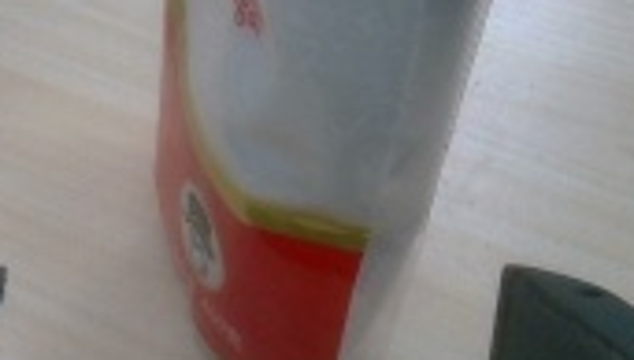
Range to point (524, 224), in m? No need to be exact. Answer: 0.23 m.
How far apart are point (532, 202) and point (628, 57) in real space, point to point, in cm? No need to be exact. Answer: 9 cm.
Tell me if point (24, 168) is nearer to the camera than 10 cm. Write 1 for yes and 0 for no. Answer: 0
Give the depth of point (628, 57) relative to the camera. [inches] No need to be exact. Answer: 12 in.
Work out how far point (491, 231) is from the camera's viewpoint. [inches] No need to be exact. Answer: 9 in.
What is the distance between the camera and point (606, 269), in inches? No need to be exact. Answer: 9 in.
